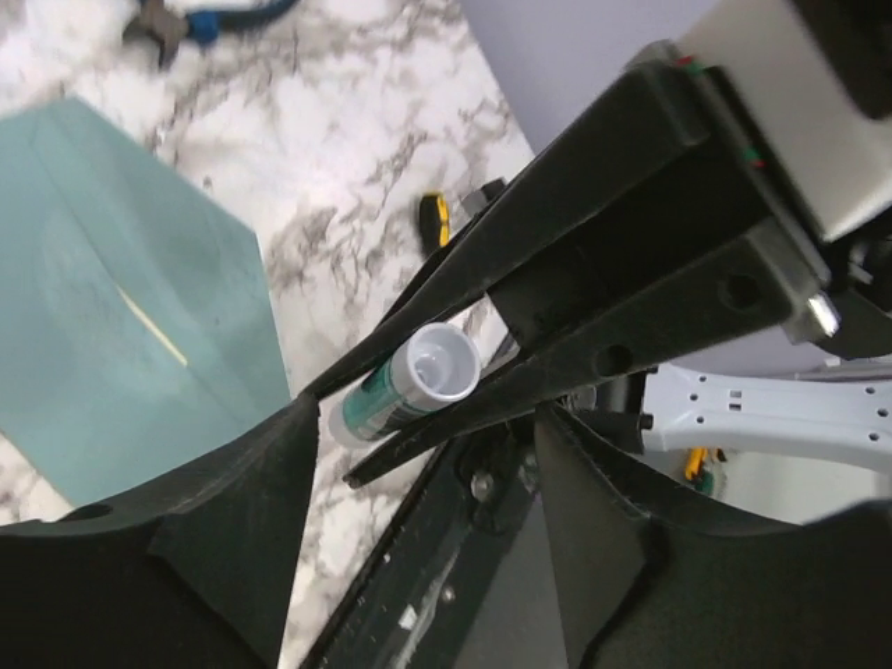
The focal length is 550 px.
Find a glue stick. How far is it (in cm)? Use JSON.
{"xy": [432, 372], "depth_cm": 13.9}
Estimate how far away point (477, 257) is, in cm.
14.1
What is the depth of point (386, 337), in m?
0.148
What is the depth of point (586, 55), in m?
0.576
